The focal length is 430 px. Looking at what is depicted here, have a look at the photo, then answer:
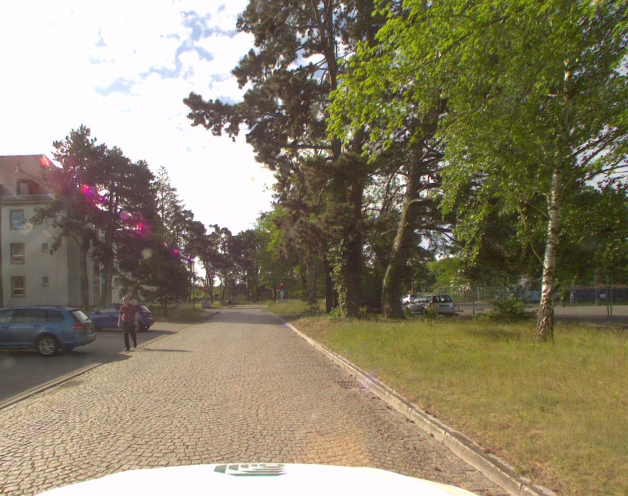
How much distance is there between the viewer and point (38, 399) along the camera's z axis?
6.44 metres

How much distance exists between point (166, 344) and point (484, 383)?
11.0 metres

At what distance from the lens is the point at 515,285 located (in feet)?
67.0

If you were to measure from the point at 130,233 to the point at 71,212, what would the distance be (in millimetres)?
5790

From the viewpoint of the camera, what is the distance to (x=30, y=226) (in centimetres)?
4104

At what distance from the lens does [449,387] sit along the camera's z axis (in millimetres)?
6313

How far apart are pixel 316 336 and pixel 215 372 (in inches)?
273

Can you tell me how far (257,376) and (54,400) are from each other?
3632mm

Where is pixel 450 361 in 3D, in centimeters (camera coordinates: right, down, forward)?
(238, 203, 809)

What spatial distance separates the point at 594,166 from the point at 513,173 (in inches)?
51.1

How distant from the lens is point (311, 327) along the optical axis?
19033 millimetres

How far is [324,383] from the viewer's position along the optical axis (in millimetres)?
7793

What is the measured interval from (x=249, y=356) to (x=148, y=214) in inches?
1362

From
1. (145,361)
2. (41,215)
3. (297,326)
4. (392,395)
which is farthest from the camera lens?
(41,215)

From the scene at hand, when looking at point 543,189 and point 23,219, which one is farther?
point 23,219

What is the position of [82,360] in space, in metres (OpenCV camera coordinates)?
(-6.33, 3.00, 10.71)

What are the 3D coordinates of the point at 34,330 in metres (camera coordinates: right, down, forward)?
(-8.11, 2.32, 11.25)

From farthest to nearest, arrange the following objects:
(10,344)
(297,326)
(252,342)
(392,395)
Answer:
(297,326)
(252,342)
(10,344)
(392,395)

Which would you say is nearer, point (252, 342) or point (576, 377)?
point (576, 377)

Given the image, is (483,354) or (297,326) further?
(297,326)

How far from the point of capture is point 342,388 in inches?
290

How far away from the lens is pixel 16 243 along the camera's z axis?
133 ft

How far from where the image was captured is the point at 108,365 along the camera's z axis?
9.83m
